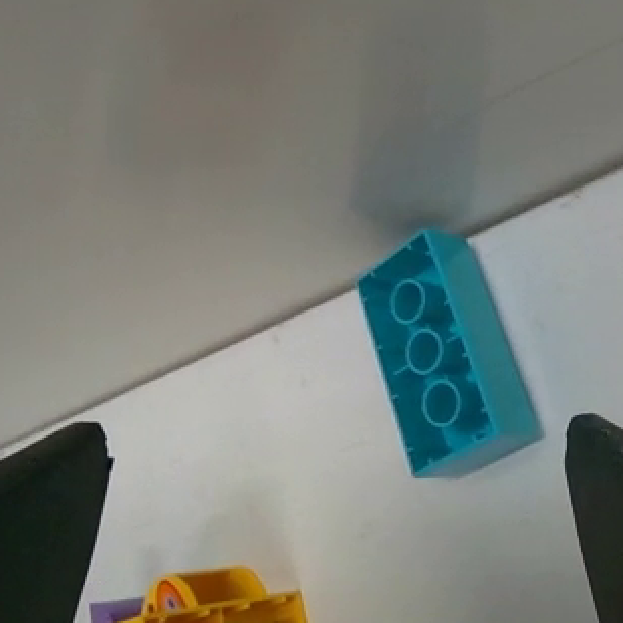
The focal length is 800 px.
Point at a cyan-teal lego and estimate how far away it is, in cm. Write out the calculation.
Location: (454, 386)
Edge pixels: (384, 374), (503, 329)
Size in pixels = √((503 - 384)² + (374 - 329)²) = 127 px
Real size ≈ 3.7 cm
Distance = focal length · real size / size in pixels = 800 · 3.7 / 127 = 23.3 cm
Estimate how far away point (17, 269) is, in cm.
23.4
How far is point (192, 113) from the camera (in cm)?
16.9
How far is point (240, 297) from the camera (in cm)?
28.3
